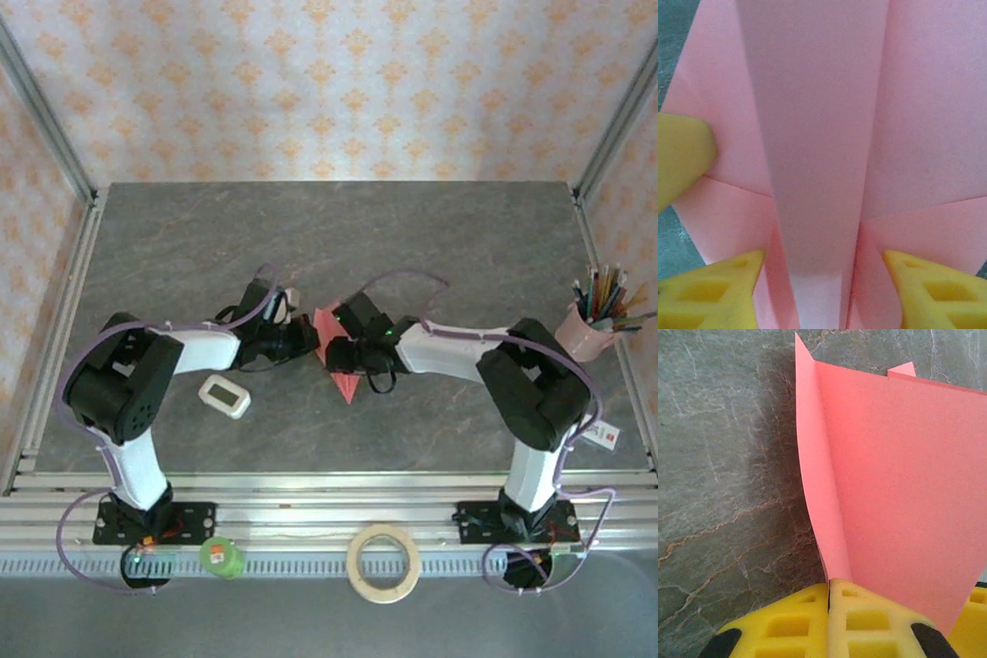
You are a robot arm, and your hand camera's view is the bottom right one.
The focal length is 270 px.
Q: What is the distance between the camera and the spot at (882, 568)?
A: Roughly 0.107 metres.
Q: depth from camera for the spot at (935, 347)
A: Looks like 0.156 metres.
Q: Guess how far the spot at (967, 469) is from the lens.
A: The camera is 0.090 metres from the spot at (967, 469).
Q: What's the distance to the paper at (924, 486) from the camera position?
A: I'd estimate 0.095 metres.
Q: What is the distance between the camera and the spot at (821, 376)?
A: I'd estimate 0.098 metres.
